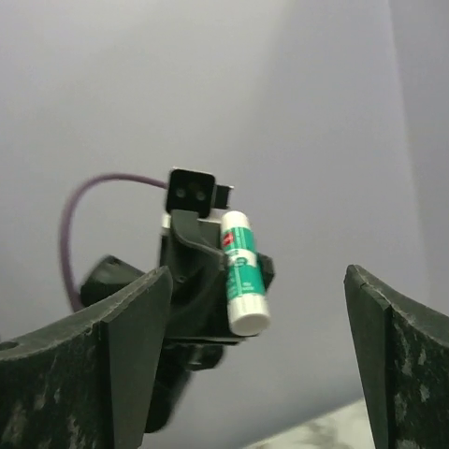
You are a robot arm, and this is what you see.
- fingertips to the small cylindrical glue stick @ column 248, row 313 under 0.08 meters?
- yes
